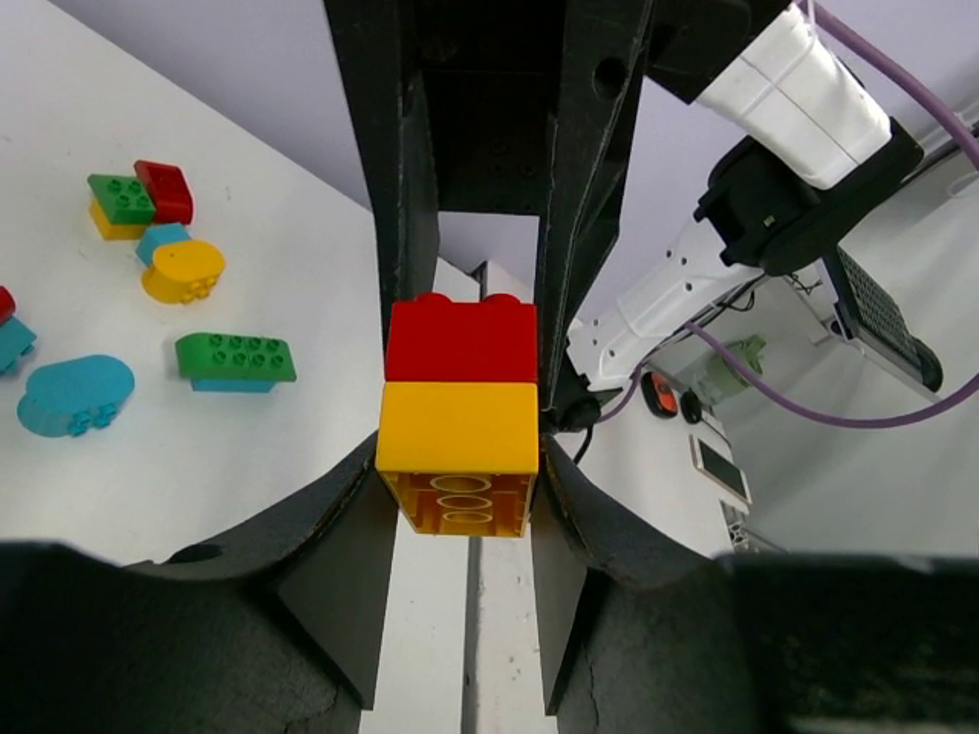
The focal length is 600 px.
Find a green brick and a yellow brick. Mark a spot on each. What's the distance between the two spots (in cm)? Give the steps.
Green brick: at (124, 199), depth ≈ 48.1 cm
Yellow brick: at (456, 442), depth ≈ 11.5 cm
Difference across the image ≈ 32.7 cm
Depth difference = 48.1 - 11.5 = 36.6 cm
Total distance = √(difference across the image² + depth difference²) = √(32.7² + 36.6²) = 49.1 cm
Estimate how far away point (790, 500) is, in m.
1.53
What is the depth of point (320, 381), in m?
0.56
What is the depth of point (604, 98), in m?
0.14
